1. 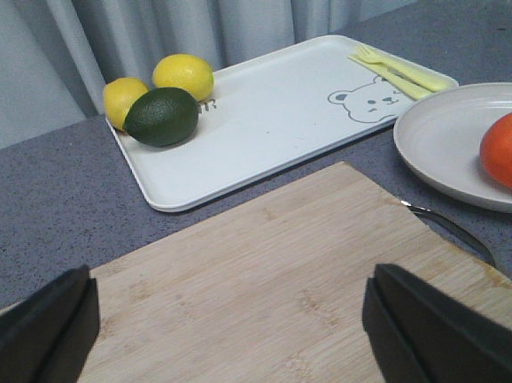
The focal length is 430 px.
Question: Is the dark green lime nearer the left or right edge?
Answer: left

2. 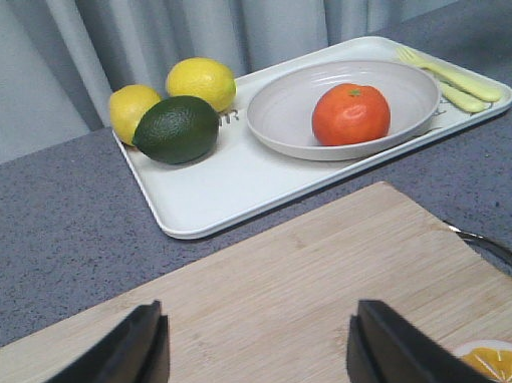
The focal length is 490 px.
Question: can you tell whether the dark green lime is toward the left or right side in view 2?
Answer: left

